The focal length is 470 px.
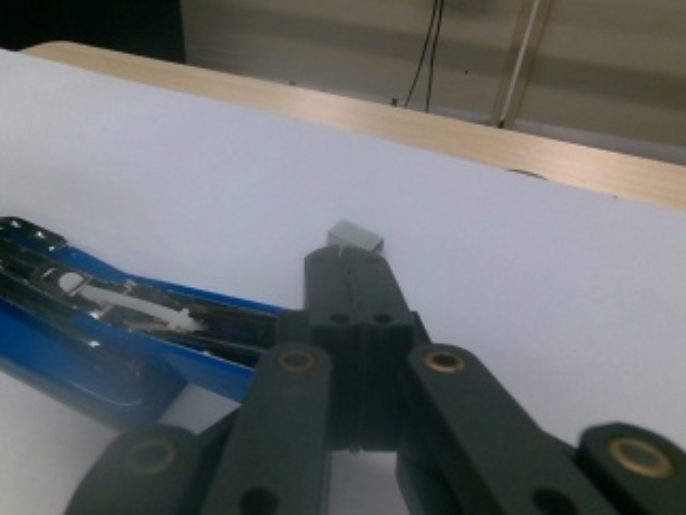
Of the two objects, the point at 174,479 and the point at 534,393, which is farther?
the point at 534,393

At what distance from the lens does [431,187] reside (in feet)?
0.875

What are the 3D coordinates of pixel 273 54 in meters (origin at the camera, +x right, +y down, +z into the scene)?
(-0.220, -0.635, 1.439)

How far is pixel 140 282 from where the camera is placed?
0.157m

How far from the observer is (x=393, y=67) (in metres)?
1.348

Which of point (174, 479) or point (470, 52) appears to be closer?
point (174, 479)

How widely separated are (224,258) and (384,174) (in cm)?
11.2

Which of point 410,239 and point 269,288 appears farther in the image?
point 410,239

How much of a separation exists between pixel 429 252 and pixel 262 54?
1.416 meters

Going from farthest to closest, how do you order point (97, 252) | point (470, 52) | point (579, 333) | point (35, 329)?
point (470, 52), point (97, 252), point (579, 333), point (35, 329)

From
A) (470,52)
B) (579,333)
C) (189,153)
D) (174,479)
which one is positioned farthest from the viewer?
(470,52)

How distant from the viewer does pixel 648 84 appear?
1.207m

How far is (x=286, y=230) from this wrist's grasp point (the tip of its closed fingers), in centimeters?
12.3

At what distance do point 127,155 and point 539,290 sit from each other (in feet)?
0.802

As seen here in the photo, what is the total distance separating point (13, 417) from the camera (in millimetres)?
147

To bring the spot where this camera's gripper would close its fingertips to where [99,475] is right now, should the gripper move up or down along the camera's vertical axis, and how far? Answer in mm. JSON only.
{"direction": "down", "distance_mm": 17}

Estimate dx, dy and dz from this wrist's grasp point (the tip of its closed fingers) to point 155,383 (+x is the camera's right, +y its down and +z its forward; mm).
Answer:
(-60, 35, 37)

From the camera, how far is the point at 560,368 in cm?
17.8

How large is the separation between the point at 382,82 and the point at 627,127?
0.655 m

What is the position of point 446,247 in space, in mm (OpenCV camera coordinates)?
(49, -5, 227)

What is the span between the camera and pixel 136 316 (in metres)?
0.143

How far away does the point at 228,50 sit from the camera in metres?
1.484

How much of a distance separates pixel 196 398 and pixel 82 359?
4.1 cm

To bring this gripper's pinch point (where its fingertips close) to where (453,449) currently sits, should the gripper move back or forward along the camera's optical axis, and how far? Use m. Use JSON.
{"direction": "back", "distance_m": 0.058}

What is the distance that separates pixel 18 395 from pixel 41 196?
13.5 centimetres

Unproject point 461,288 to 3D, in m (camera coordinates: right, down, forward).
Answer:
(0.051, 0.013, 0.207)

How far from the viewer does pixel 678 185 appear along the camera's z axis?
0.321 metres
